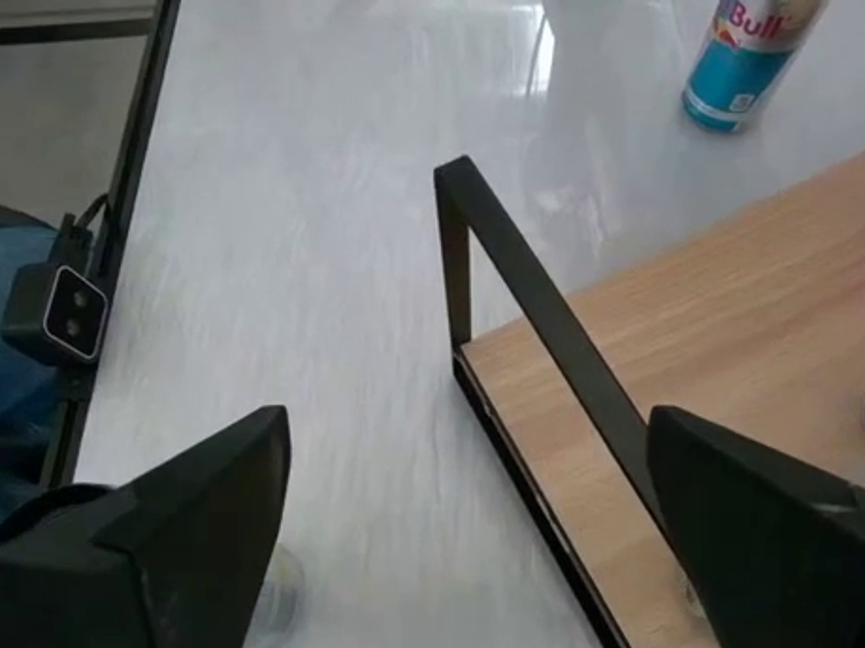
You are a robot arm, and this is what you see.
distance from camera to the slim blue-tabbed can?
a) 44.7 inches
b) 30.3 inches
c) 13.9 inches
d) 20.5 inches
c)
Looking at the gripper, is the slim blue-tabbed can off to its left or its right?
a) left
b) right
b)
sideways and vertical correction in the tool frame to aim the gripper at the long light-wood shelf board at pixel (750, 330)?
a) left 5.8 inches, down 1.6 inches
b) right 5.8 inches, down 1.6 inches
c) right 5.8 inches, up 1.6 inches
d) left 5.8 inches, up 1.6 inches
b)
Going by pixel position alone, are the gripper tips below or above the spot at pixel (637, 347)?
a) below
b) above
a)
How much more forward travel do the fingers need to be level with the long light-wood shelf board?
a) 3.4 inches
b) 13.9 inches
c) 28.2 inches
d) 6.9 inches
d)
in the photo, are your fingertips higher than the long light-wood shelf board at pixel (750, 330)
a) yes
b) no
b)
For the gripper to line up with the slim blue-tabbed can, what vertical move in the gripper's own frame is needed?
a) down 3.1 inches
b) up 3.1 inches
b)
